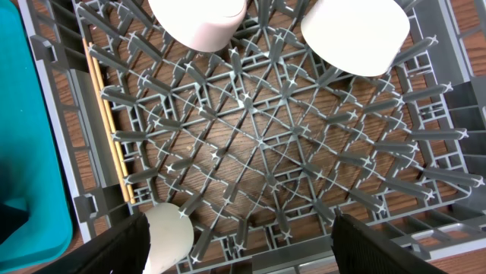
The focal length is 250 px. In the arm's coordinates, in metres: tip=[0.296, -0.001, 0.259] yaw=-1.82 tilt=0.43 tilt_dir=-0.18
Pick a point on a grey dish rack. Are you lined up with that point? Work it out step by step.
Grey dish rack: pixel (434, 61)
Going straight down, the gripper lands at: (246, 161)
Offset right in the picture ≈ 0.250 m
Offset up in the picture ≈ 0.139 m
Picture right, in the arm's axes = (cos(yaw), sin(yaw)) = (cos(-1.82), sin(-1.82)) = (-0.247, -0.969)
Picture up, in the arm's axes = (-sin(yaw), cos(yaw)) = (0.969, -0.247)
Move = offset right × picture right + offset up × picture up = 0.250 × (-0.247, -0.969) + 0.139 × (0.969, -0.247) = (0.073, -0.277) m
New position = tip + move = (0.296, -0.001) + (0.073, -0.277) = (0.369, -0.278) m
Distance to move = √(0.073² + (-0.277)²) = 0.286 m
Lined up (within 0.02 m)? 0.286 ≥ 0.02, so no
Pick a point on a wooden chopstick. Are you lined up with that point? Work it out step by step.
Wooden chopstick: pixel (127, 197)
Going straight down, the gripper lands at: (246, 161)
Offset right in the picture ≈ -0.168 m
Offset up in the picture ≈ -0.052 m
Picture right, in the arm's axes = (cos(yaw), sin(yaw)) = (cos(-1.82), sin(-1.82)) = (-0.247, -0.969)
Picture up, in the arm's axes = (-sin(yaw), cos(yaw)) = (0.969, -0.247)
Move = offset right × picture right + offset up × picture up = -0.168 × (-0.247, -0.969) + (-0.052) × (0.969, -0.247) = (-0.009, 0.176) m
New position = tip + move = (0.296, -0.001) + (-0.009, 0.176) = (0.287, 0.175) m
Distance to move = √((-0.009)² + 0.176²) = 0.176 m
Lined up (within 0.02 m)? 0.176 ≥ 0.02, so no
